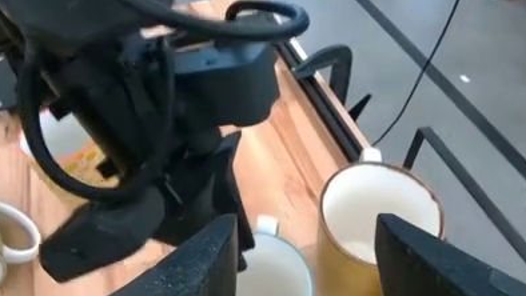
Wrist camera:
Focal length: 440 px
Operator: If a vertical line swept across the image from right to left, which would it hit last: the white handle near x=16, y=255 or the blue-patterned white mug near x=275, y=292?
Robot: the white handle
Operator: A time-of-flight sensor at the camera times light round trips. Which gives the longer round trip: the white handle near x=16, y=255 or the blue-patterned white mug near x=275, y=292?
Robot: the white handle
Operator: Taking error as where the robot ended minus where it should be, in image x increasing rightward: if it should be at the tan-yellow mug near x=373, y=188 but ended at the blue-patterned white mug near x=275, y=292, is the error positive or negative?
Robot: negative
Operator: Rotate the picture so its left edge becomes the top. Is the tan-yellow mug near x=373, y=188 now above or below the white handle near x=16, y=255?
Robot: below
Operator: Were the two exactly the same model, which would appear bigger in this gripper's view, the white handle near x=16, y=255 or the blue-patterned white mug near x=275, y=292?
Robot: the blue-patterned white mug
